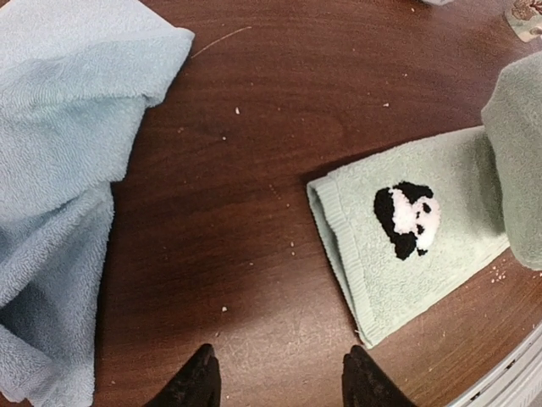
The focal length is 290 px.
Estimate the distance that separates the light blue towel near [59, 170] and the pale green towel near [398, 263].
a: 30.8 centimetres b: 21.7 centimetres
b
Estimate the distance that separates point [223, 182] and point [78, 125].
a: 19.4 centimetres b: 27.8 centimetres c: 9.4 centimetres d: 13.5 centimetres
c
Estimate the distance that separates point [229, 17] and point [426, 153].
a: 9.4 centimetres b: 38.7 centimetres c: 19.1 centimetres d: 78.5 centimetres
c
Estimate the distance that separates point [224, 53] and point [268, 165].
a: 4.3 centimetres b: 2.0 centimetres c: 19.0 centimetres d: 9.0 centimetres
d
